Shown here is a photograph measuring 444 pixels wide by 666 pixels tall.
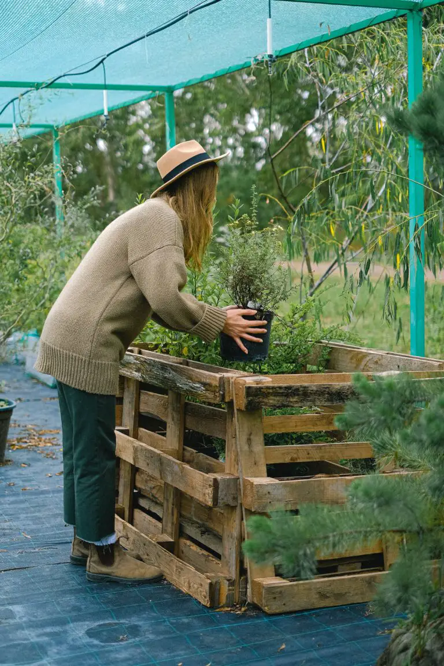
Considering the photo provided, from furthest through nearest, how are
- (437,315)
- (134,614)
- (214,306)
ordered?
(437,315), (214,306), (134,614)

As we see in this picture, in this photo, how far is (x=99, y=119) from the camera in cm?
1847

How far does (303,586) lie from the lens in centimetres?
261

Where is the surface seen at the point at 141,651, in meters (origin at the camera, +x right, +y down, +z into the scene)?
(-0.24, 0.95, 2.35)

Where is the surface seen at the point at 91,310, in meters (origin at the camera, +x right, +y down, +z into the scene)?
(-0.46, -0.08, 2.79)

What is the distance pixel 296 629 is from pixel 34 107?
4.11m

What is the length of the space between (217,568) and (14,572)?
33.7 inches

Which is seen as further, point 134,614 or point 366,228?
point 366,228

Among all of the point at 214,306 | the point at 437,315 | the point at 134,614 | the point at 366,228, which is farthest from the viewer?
the point at 437,315

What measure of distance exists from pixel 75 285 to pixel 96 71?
334 centimetres

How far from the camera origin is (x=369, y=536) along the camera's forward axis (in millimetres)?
1609

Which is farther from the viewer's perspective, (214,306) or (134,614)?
(214,306)

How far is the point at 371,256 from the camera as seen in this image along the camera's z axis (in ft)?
12.3

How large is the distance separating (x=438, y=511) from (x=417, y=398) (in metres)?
0.31

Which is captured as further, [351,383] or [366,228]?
[366,228]

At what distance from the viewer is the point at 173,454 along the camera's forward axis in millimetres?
3096

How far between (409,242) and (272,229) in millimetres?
693

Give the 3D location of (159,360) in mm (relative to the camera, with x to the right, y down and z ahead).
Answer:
(-246, 108, 3074)

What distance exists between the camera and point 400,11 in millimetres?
3527

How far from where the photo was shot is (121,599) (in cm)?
277

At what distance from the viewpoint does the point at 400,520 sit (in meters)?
1.54

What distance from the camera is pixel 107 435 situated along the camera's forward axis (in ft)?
9.59

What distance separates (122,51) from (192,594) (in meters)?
3.56
